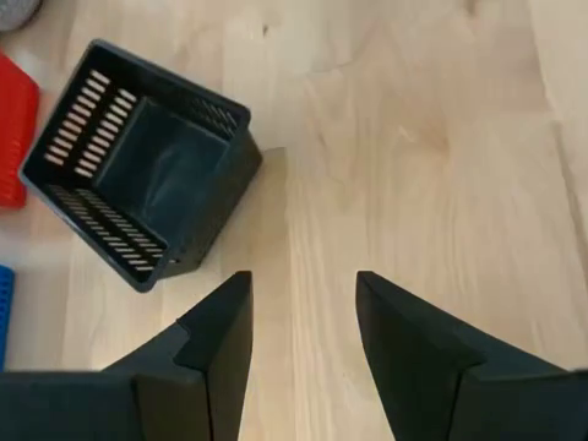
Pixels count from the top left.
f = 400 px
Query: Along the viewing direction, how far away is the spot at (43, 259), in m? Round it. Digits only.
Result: 0.31
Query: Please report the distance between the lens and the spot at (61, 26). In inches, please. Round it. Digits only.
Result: 15
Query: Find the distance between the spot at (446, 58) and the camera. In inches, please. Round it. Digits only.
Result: 9
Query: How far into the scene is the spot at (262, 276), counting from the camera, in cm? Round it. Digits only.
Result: 24
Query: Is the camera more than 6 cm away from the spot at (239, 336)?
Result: yes
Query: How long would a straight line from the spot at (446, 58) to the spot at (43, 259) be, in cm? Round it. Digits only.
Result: 33
